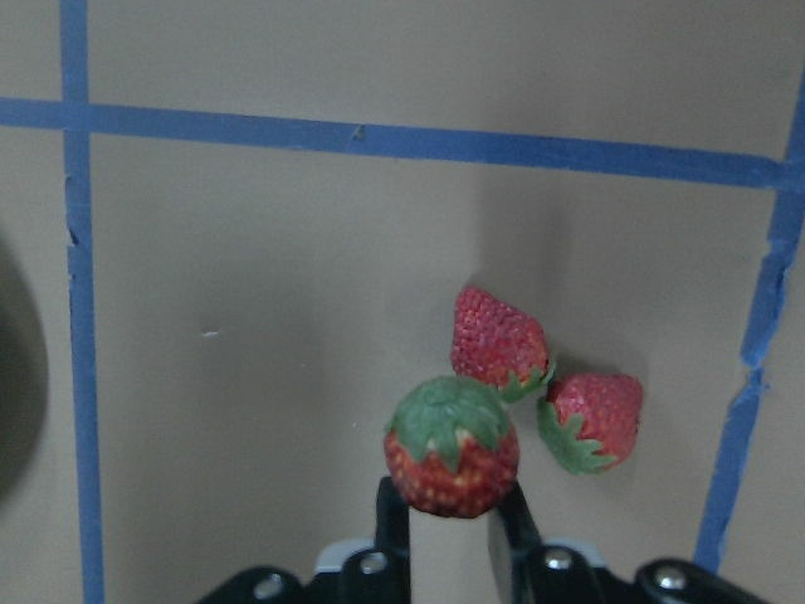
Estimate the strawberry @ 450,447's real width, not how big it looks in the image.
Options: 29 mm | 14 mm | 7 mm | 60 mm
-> 29 mm
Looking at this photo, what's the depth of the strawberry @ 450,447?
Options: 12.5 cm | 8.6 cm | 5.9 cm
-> 12.5 cm
